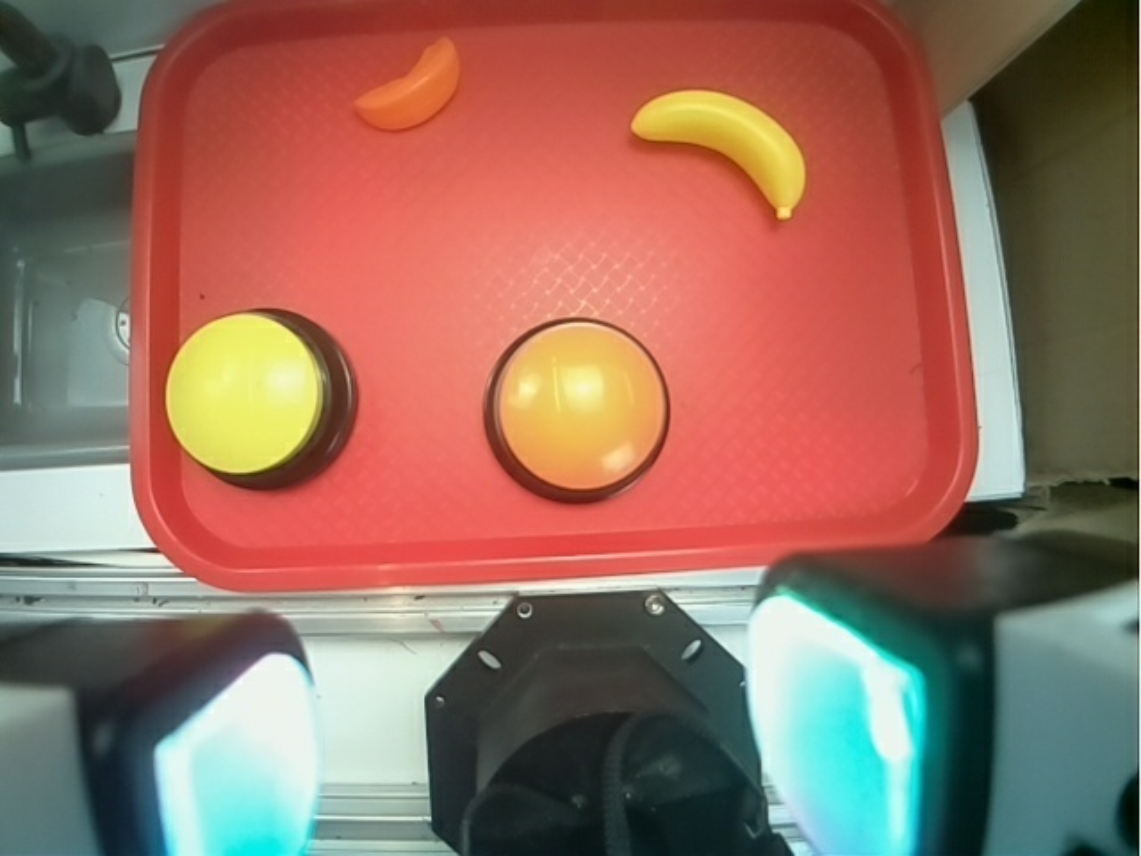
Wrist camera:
From where this photo was taken, how far away is the red tray at 533,234? Give it in cm. Roughly is fine. 32 centimetres
Whats the length of the small orange crescent at 412,93
Give it in cm. Roughly is fine. 6 centimetres
In this picture, how far from the camera is the small glossy yellow banana at 728,147? Give it in cm. Roughly is fine. 31 centimetres
